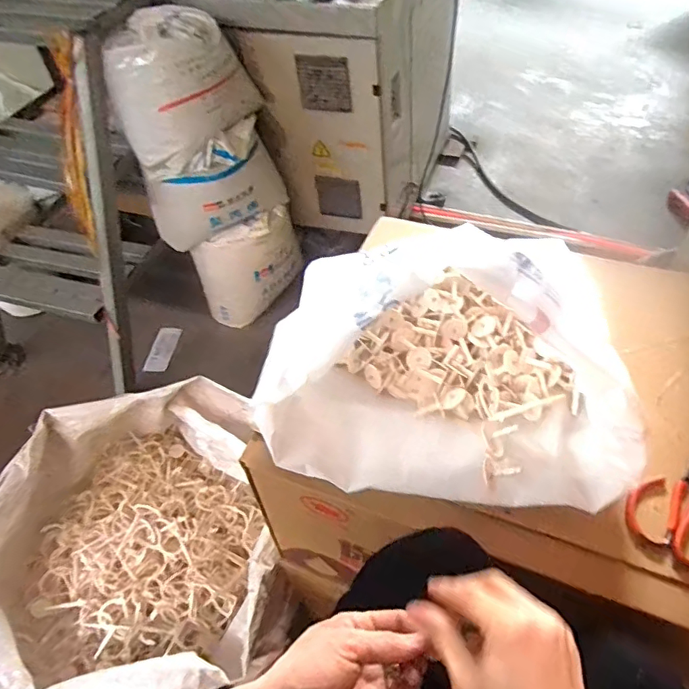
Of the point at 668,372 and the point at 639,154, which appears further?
the point at 639,154

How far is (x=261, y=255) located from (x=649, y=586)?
137.8 cm

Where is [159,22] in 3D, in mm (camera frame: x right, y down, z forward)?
(-357, -623, 1007)

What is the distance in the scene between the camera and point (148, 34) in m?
1.011

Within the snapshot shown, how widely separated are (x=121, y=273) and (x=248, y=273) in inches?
15.32

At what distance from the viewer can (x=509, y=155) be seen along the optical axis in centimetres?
220.3

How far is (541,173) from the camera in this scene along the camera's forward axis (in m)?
2.155

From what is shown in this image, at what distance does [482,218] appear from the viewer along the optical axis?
2.228 m

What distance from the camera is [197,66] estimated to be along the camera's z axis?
3.552 feet

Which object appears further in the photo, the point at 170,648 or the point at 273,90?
the point at 273,90

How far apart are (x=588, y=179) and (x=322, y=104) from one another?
4.501 feet

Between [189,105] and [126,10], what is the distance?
0.204m

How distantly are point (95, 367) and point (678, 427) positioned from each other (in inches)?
72.68

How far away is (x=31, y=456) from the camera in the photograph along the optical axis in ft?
3.448

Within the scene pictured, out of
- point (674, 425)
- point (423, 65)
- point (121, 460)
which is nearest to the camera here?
point (674, 425)

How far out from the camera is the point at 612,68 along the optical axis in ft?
7.561

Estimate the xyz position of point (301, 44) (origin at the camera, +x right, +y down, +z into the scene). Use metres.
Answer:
(-0.097, -0.683, 1.171)

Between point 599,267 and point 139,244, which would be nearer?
point 599,267

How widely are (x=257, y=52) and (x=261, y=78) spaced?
70 mm

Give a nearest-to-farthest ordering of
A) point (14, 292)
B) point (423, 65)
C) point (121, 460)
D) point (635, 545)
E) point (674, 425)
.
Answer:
point (635, 545) → point (674, 425) → point (121, 460) → point (423, 65) → point (14, 292)

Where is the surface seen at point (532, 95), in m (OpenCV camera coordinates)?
(0.869, -1.148, 2.328)

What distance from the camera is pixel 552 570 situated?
1.958ft

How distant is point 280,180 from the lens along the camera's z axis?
5.097ft
